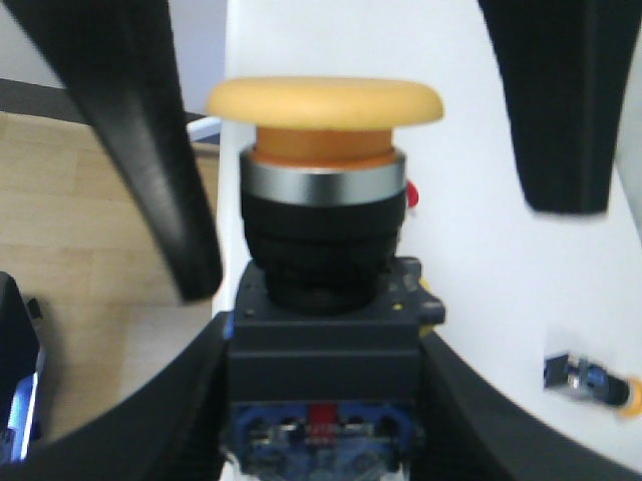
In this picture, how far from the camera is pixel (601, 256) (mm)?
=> About 535 millimeters
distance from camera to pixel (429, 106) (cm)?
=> About 7.9 centimeters
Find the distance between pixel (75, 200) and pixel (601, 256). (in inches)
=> About 41.0 inches
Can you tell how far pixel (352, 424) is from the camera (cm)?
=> About 9.0 centimeters
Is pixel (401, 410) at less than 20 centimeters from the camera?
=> Yes
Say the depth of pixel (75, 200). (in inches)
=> About 44.3 inches
